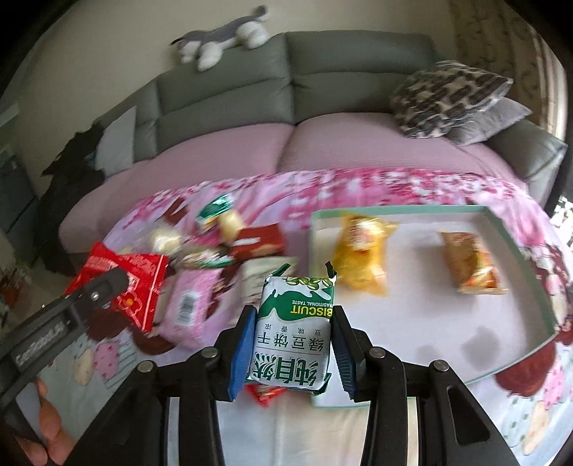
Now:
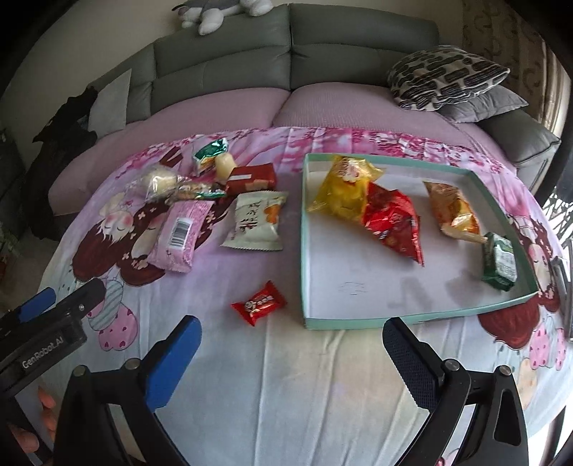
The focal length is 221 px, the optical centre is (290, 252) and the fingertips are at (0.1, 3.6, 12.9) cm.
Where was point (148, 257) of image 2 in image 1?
[158, 328]
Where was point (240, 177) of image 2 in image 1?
[246, 242]
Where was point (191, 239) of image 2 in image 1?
[199, 315]
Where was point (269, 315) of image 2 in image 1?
[282, 395]
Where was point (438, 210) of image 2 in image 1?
[455, 265]
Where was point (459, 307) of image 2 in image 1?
[476, 370]
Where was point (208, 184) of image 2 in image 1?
[213, 250]
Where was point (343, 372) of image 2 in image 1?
[355, 446]
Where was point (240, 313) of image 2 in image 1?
[253, 394]
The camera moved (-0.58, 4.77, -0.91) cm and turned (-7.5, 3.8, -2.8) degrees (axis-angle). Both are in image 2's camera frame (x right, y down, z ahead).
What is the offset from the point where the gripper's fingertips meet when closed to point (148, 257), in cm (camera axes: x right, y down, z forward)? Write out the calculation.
In image 1: (158, 328)
Lens distortion: too large to triangulate
Depth by eye ≈ 21.8 cm
Right of the camera ≈ -16.5 cm
Down from the camera ≈ 0.5 cm
From the fingertips = (right, down, depth) - fingertips = (-16.5, 0.5, 21.8) - (0.1, 3.6, 12.9) = (-16.6, -3.1, 8.9) cm
Between the fingers? no
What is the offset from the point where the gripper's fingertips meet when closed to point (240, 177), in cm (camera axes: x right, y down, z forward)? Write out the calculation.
In image 1: (246, 242)
Lens distortion: too large to triangulate
Depth by eye ≈ 28.0 cm
Right of the camera ≈ -6.7 cm
Down from the camera ≈ -10.1 cm
From the fingertips = (right, down, depth) - fingertips = (-6.7, -10.1, 28.0) - (0.1, 3.6, 12.9) = (-6.8, -13.7, 15.1) cm
Between the fingers? no
